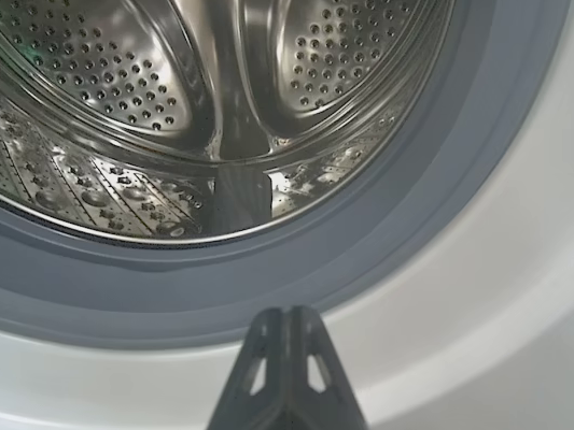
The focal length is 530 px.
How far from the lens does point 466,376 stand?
0.28m

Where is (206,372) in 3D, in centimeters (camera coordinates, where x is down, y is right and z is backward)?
(8.8, -4.5, -29.0)

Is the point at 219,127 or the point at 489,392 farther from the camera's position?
the point at 219,127

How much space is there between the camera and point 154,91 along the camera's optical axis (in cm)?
57.0

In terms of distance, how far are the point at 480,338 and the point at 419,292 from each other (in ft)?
0.14

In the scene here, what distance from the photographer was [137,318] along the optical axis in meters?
0.26

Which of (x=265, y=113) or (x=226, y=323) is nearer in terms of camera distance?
(x=226, y=323)

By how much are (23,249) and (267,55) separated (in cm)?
35.1

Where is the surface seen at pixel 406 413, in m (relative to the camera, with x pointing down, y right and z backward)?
(0.112, 0.067, -0.291)

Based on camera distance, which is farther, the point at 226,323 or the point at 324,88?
the point at 324,88

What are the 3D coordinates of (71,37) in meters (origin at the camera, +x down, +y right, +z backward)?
(-0.179, -0.216, -0.533)

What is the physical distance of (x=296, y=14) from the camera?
0.54 meters

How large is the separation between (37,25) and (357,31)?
1.053 ft

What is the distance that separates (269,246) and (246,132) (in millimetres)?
328

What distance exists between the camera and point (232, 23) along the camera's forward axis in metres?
0.53

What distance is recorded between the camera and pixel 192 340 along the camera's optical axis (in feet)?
0.89

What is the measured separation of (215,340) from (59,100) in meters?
0.40

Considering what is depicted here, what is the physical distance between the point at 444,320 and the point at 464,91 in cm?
12.7

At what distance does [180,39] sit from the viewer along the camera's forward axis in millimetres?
540

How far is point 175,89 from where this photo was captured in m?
0.57

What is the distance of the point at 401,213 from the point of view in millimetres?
233
